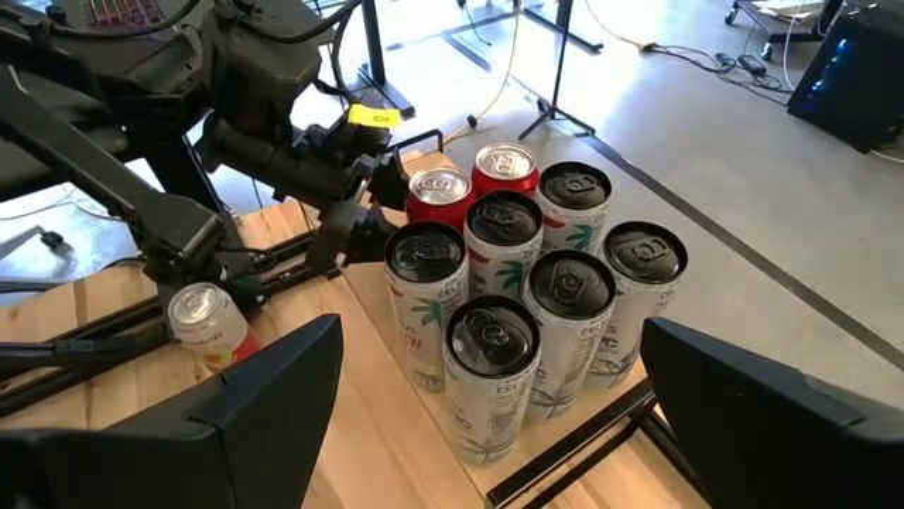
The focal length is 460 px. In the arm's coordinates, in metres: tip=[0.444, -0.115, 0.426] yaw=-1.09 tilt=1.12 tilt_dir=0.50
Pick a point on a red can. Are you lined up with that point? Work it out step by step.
Red can: pixel (506, 171)
Spot straight below the gripper: (495, 501)
Gap right in the picture: about 0.023 m
Gap up in the picture: about 0.271 m
Picture right, in the arm's axes = (cos(yaw), sin(yaw)) = (cos(-1.09), sin(-1.09)) = (0.462, -0.887)
Picture up, in the arm's axes = (-sin(yaw), cos(yaw)) = (0.887, 0.462)
Move = gap right * picture right + gap up * picture up = 0.023 * (0.462, -0.887) + 0.271 * (0.887, 0.462) = (0.251, 0.105) m
Goal = tip + move = (0.444, -0.115) + (0.251, 0.105) = (0.695, -0.010) m
Length of the move = sqrt(0.251^2 + 0.105^2) = 0.272 m
Lined up (within 0.02 m)? 0.272 >= 0.02, so no
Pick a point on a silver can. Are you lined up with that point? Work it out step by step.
Silver can: pixel (644, 252)
Spot straight below the gripper: (495, 501)
Gap right in the picture: about 0.105 m
Gap up in the picture: about 0.147 m
Picture right, in the arm's axes = (cos(yaw), sin(yaw)) = (cos(-1.09), sin(-1.09)) = (0.462, -0.887)
Picture up, in the arm's axes = (-sin(yaw), cos(yaw)) = (0.887, 0.462)
Move = gap right * picture right + gap up * picture up = 0.105 * (0.462, -0.887) + 0.147 * (0.887, 0.462) = (0.179, -0.025) m
Goal = tip + move = (0.444, -0.115) + (0.179, -0.025) = (0.623, -0.140) m
Length of the move = sqrt(0.179^2 + (-0.025)^2) = 0.181 m
Lined up (within 0.02 m)? 0.181 >= 0.02, so no
